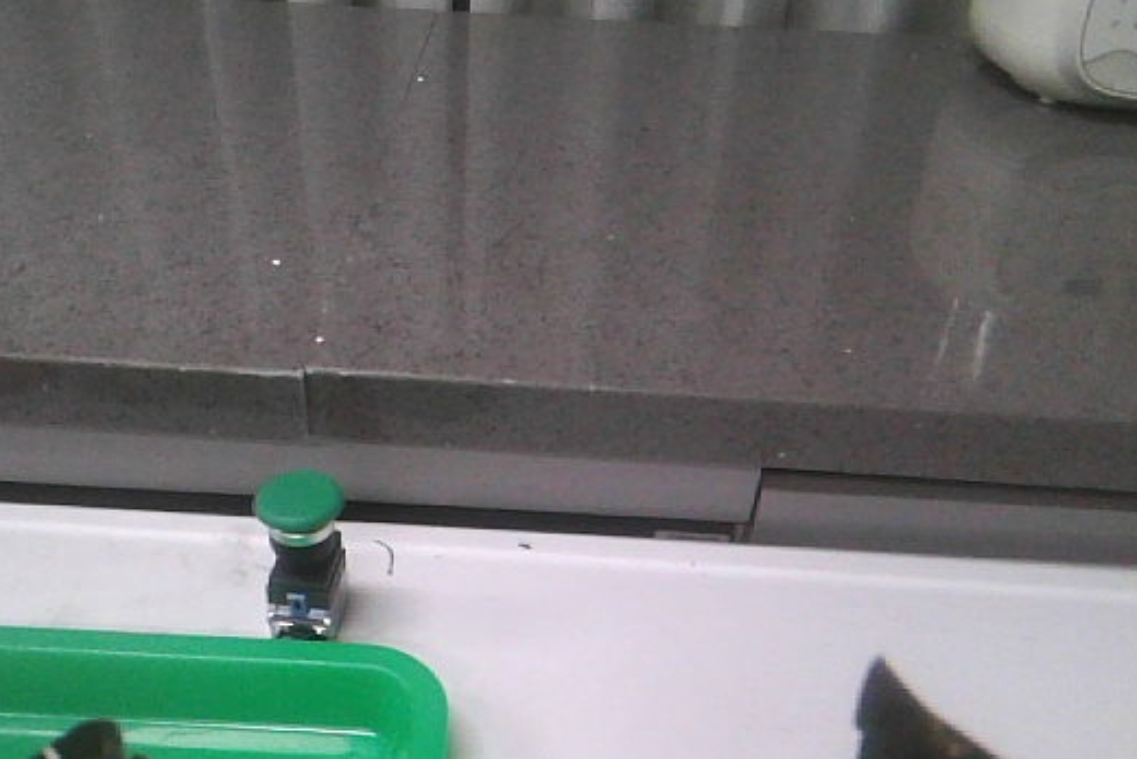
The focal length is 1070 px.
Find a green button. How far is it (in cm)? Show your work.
Pixel: (300, 499)
Edges: (254, 501), (344, 501)
Size in pixels = 344 - 254 = 90 px
Real size ≈ 3.8 cm
Depth = focal length × real size / size in pixels = 1070 × 3.8 / 90 = 45.2 cm
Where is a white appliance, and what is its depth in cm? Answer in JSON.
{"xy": [1074, 49], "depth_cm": 77.2}
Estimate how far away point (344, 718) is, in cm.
45.6
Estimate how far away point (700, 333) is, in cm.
54.6
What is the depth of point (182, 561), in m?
0.541
